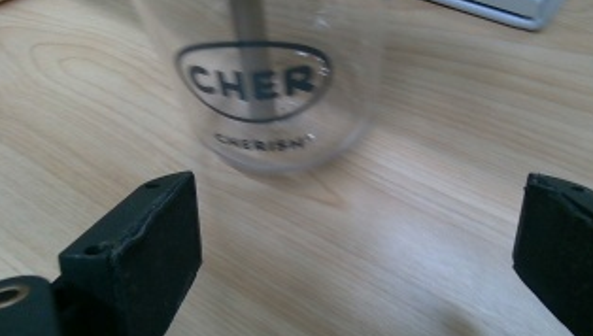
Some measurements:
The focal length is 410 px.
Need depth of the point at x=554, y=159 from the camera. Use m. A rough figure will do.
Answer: about 0.14 m
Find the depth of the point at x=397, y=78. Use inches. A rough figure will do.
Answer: about 7 in
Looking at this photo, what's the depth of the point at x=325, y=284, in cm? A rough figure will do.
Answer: about 12 cm
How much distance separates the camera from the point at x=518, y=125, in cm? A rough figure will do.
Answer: about 15 cm
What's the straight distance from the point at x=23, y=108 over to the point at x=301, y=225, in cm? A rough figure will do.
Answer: about 13 cm
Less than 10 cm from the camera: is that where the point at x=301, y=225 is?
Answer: nope
